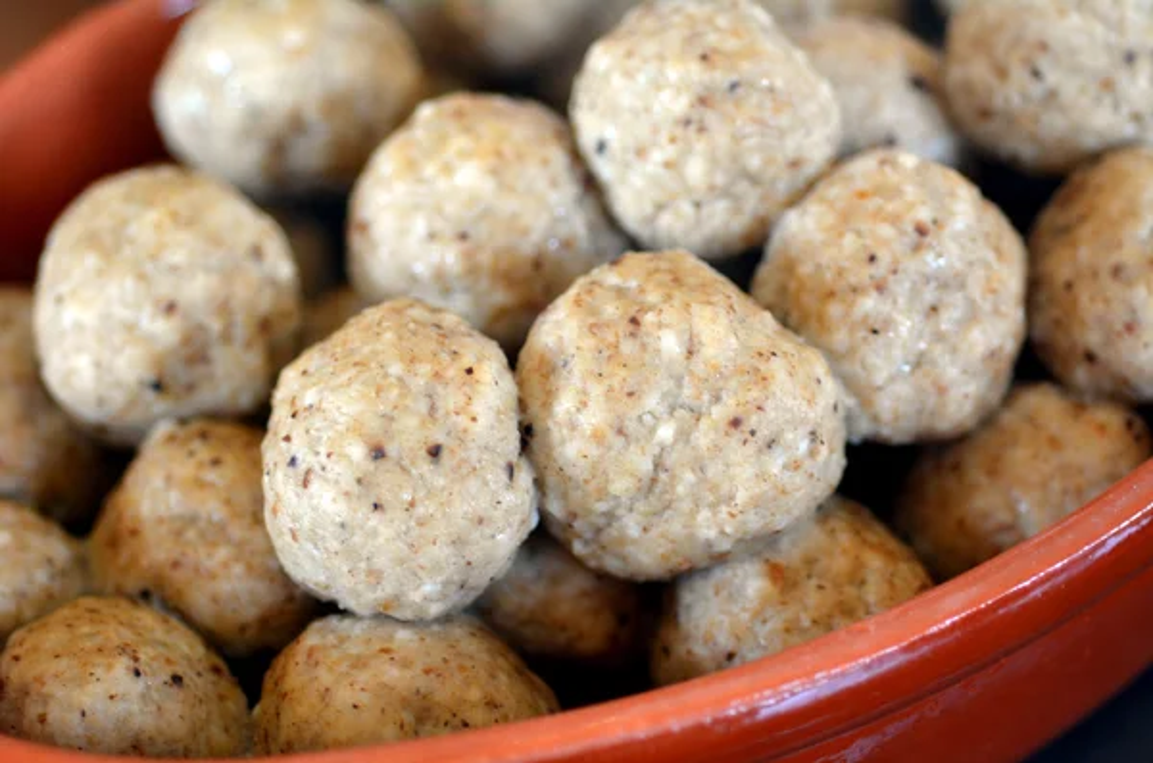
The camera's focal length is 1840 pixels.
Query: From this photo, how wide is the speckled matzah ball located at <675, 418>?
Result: 3.8cm
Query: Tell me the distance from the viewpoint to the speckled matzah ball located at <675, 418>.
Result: 21.3cm
